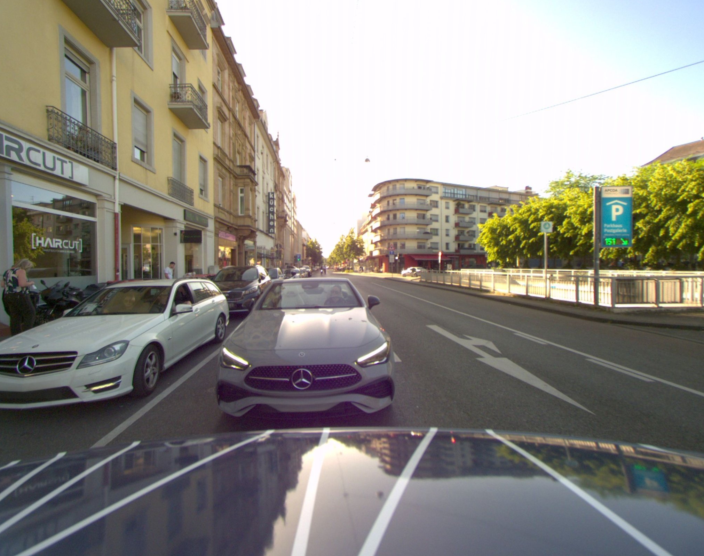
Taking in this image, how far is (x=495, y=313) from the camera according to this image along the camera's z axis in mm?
11630

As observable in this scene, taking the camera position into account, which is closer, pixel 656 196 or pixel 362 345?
pixel 362 345

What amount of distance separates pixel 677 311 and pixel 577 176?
141ft

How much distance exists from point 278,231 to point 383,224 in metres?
25.2

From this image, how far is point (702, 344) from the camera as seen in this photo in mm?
7456

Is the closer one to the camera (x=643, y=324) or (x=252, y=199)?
(x=643, y=324)

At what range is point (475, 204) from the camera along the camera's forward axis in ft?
232

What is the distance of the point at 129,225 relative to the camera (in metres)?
12.5

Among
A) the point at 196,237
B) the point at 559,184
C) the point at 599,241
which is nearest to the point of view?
the point at 599,241

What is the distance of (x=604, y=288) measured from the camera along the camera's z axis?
10.4m

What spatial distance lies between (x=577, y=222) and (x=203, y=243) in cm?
2693

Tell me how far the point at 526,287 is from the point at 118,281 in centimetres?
1565

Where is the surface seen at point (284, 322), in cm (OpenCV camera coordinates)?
(-91, 59, 415)

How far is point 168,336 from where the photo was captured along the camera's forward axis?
14.4 ft

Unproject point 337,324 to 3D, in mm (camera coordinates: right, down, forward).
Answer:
(-203, 580, 3935)

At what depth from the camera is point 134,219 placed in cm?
1256

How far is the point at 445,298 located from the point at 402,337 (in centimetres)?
923

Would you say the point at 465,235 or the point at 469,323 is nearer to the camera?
the point at 469,323

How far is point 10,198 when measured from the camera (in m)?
6.34

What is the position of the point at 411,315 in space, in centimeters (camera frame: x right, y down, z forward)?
(187, 122, 1053)

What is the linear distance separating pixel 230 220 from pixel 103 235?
1290 cm

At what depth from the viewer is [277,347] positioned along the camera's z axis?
3166mm

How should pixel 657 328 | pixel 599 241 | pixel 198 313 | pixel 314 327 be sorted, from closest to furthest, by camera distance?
1. pixel 314 327
2. pixel 198 313
3. pixel 657 328
4. pixel 599 241
